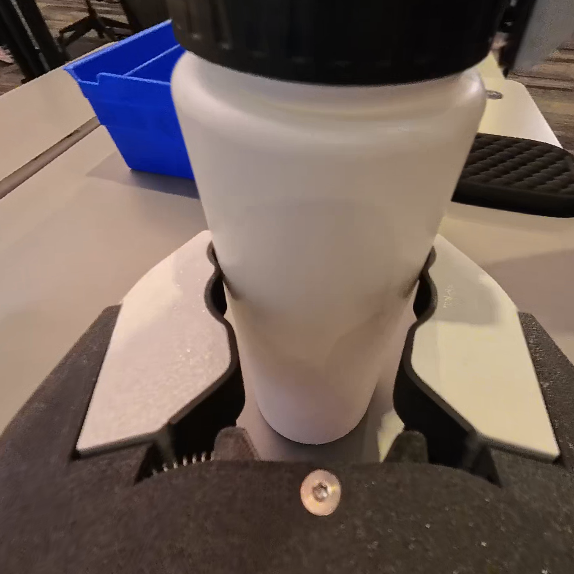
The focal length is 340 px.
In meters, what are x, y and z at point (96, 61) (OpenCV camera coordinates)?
(-0.172, -0.208, 0.316)

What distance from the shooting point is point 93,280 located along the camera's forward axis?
282 mm

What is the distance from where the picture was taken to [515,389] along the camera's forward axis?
6.6 centimetres

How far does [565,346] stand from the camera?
0.22 metres

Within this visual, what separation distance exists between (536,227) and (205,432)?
0.35 m

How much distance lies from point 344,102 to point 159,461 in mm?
70

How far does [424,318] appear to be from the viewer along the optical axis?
87mm

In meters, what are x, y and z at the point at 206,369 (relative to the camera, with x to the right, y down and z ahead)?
(-0.016, 0.017, 0.076)

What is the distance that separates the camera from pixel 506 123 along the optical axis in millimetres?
423

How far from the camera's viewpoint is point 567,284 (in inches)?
10.03

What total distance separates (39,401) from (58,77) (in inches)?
25.77

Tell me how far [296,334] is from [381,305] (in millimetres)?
27

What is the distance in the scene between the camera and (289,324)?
10.1 cm

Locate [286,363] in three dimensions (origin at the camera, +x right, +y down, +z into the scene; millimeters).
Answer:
(1, 26, 122)

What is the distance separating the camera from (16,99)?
0.49 metres

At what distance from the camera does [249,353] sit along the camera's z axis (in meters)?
0.14

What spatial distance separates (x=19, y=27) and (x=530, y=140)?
3.340 feet
